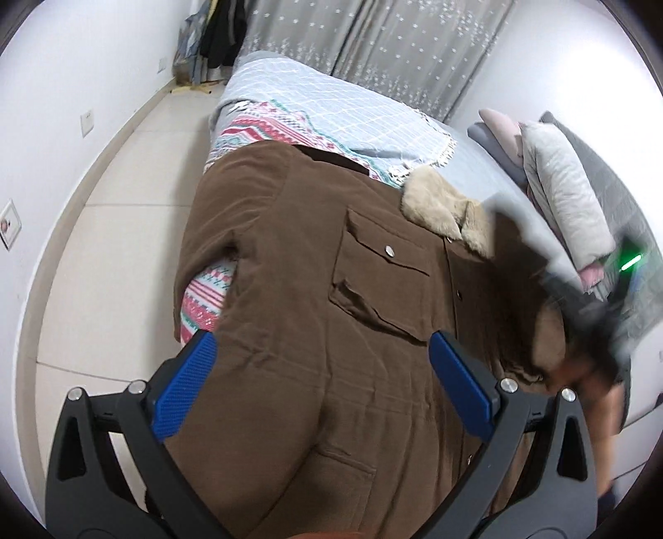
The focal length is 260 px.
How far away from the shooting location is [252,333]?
155mm

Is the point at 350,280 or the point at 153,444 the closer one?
the point at 153,444

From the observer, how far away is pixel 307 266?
0.741 feet

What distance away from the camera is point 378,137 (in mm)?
563

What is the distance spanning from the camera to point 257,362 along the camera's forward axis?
0.14 metres

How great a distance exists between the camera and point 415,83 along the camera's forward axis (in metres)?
1.80

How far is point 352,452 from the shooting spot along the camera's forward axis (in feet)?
0.45

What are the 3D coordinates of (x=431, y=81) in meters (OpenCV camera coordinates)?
(1.029, -1.721, 1.782)

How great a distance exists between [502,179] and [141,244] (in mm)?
1472

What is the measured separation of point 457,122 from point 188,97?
2.50 metres

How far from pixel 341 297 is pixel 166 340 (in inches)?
19.83

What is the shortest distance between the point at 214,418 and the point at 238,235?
0.14 m

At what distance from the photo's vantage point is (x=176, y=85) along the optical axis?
50.76 inches

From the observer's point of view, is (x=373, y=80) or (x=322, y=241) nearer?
(x=322, y=241)

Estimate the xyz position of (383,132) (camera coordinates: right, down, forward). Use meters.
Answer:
(0.165, -0.352, 0.607)

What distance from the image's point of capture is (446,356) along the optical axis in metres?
0.09

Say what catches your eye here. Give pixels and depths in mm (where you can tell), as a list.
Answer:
- grey pillow [567,195]
- brown corduroy coat [315,299]: 210 mm
- bed [476,165]: 844 mm
- pink patterned throw [264,128]: 372 mm
- beige fur collar [447,211]: 386 mm
- pale blue checked blanket [331,107]: 599 mm

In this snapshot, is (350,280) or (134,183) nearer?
(350,280)
